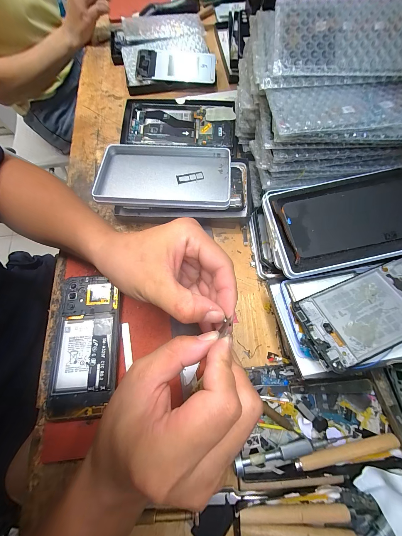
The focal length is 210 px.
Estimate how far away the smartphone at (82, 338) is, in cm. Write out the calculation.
Edges: (95, 275), (78, 418)
Physical span across the line of sight ≈ 17.1 cm
Span in pixels = sqrt((95 - 78)^2 + (418 - 275)^2) = 144 px
Depth = focal length * physical span / span in pixels = 210 * 17.1 / 144 = 24.9 cm
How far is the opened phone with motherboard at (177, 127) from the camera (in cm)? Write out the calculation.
Edges: (123, 117), (235, 129)
Physical span across the line of sight ≈ 17.7 cm
Span in pixels = sqrt((235 - 123)^2 + (129 - 117)^2) = 113 px
Depth = focal length * physical span / span in pixels = 210 * 17.7 / 113 = 32.9 cm
